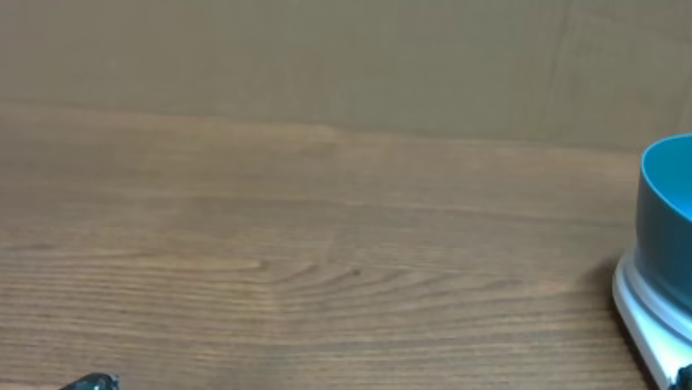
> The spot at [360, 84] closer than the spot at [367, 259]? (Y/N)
N
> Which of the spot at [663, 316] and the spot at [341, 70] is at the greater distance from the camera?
the spot at [341, 70]
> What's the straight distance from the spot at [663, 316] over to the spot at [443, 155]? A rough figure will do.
0.29 meters
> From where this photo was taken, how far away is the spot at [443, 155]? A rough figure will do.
0.57 meters
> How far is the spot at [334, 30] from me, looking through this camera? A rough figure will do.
0.57 meters
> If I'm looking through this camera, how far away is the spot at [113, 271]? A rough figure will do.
0.39 meters
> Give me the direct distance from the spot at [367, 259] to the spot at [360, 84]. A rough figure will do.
0.25 meters
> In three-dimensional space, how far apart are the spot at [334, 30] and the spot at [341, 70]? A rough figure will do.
0.04 meters
